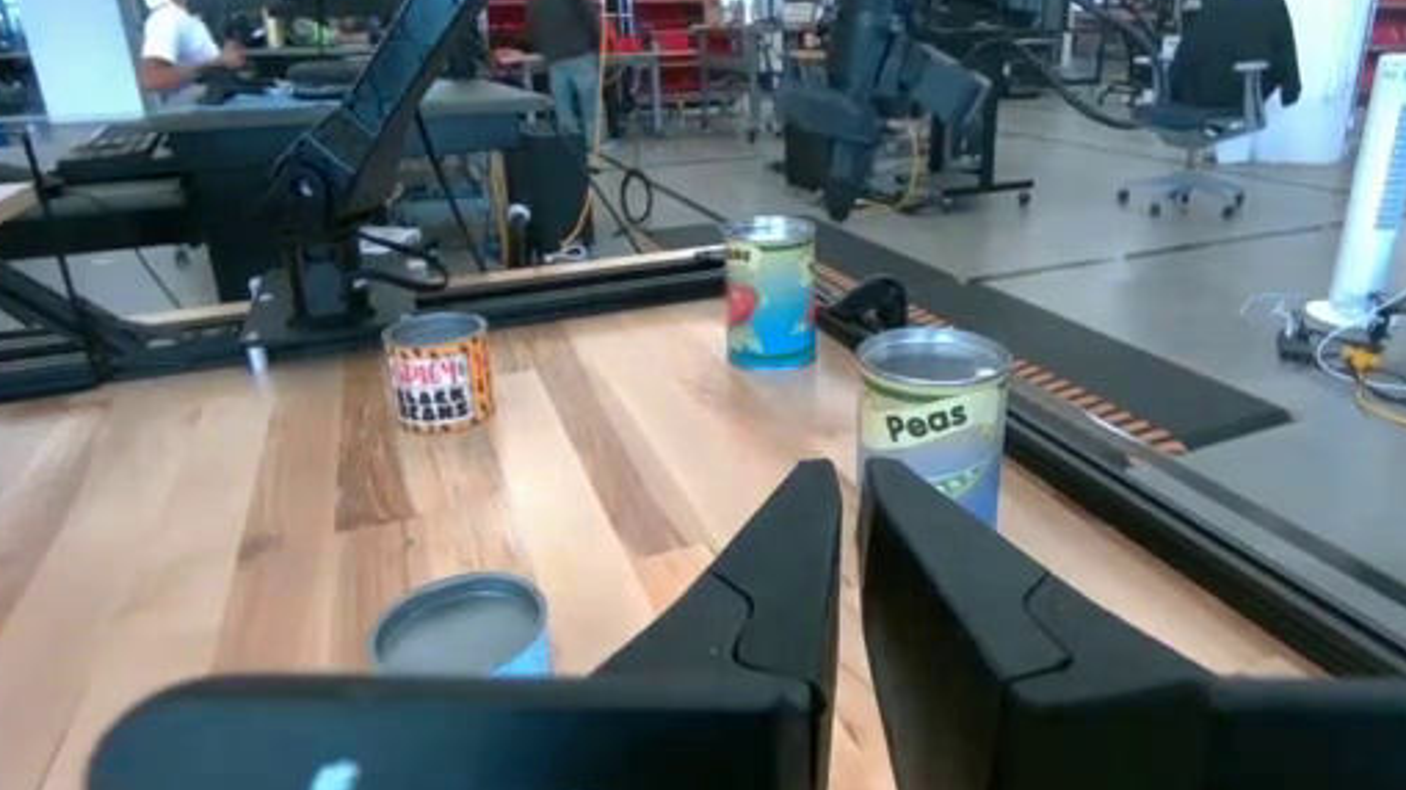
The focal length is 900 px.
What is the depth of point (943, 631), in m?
0.071
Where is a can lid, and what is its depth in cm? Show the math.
Position in the image: (929, 357)
Edges: (857, 357), (1009, 357)
Size in the image = 1009 - 857 = 152 px
True size ≈ 6.8 cm
Distance from the camera = focal length × true size / size in the image = 900 × 6.8 / 152 = 40.3 cm
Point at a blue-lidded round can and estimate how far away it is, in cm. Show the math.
Position in the image: (462, 631)
Edges: (377, 624), (545, 624)
Size in the image = 545 - 377 = 168 px
True size ≈ 6.5 cm
Distance from the camera = focal length × true size / size in the image = 900 × 6.5 / 168 = 34.8 cm
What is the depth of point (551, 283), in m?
0.813
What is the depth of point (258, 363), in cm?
66.3
